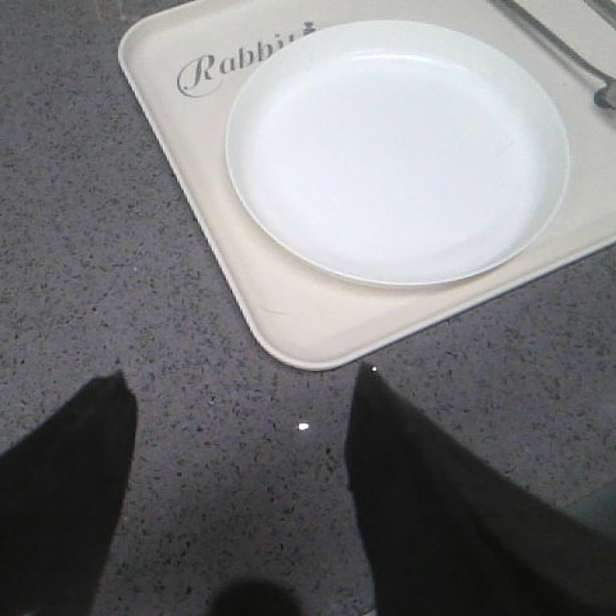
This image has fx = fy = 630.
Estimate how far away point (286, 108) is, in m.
0.381
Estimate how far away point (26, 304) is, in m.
0.331
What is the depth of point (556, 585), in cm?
6.1
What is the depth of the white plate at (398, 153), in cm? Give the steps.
Actual size ≈ 18.4 cm
Opposite edges: (226, 152), (567, 152)
Apparent size = 567 − 226 = 341 px
Depth = focal length × actual size ÷ apparent size = 630 × 18.4 ÷ 341 = 34.0 cm
